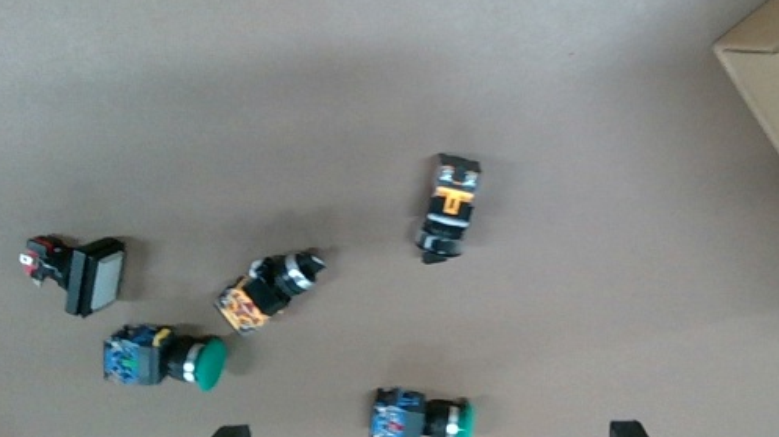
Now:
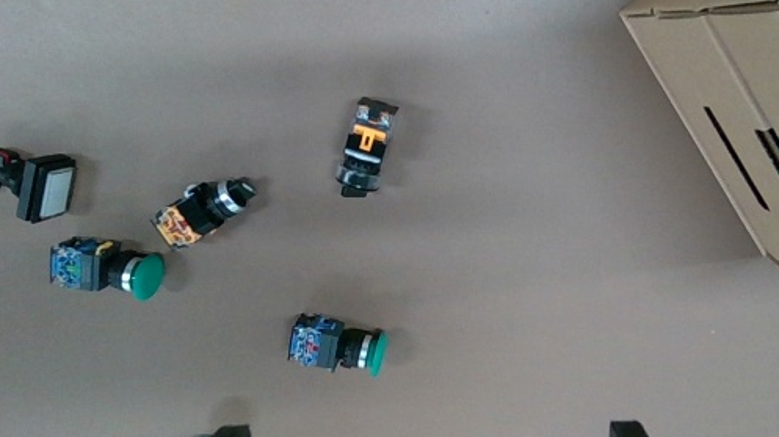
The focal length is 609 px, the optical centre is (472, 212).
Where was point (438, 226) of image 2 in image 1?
[523, 285]
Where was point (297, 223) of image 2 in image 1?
[370, 293]
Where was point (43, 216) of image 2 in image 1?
[94, 309]
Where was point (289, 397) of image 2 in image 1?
out of view
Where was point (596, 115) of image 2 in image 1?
[690, 155]
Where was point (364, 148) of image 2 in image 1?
[449, 211]
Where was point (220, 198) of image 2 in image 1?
[289, 274]
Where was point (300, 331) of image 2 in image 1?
[381, 410]
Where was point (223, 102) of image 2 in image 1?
[285, 169]
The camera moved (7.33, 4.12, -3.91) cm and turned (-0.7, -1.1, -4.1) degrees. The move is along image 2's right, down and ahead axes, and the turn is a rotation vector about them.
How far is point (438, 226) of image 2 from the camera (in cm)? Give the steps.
Match in image 1: (523, 285)
Lens distortion: small
Corrected for the turn = (523, 285) rotated by (0.7, 1.1, 4.1) degrees = (530, 281)
Parallax in x = 530 - 438 = 92 px
Pixels from centre = 530 - 472 = 58 px
Depth = (focal length * move right - pixels from centre * move ahead) / parallax = (609 * 7.33 - 58 * (-3.91)) / 92 = (4463.97 - (-226.78)) / 92 = 4690.75 / 92 = 51.0 cm
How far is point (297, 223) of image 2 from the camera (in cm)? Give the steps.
Match in image 1: (370, 293)
Lens distortion: small
Corrected for the turn = (370, 293) rotated by (0.7, 1.1, 4.1) degrees = (377, 278)
Parallax in x = 377 - 297 = 80 px
Pixels from centre = 377 - 472 = -95 px
Depth = (focal length * move right - pixels from centre * move ahead) / parallax = (609 * 7.33 - (-95) * (-3.91)) / 80 = (4463.97 - 371.45) / 80 = 4092.52 / 80 = 51.2 cm
